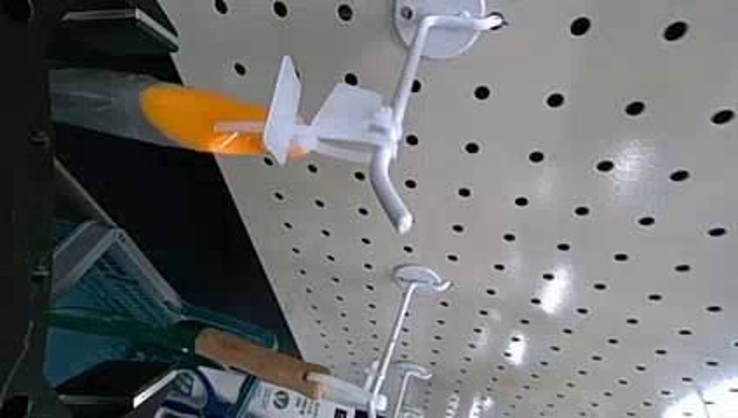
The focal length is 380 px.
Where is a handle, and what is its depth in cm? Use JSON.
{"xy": [221, 347], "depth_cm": 23.8}
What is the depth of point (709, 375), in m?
0.255
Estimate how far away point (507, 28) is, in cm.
13.9
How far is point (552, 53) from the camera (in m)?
0.140
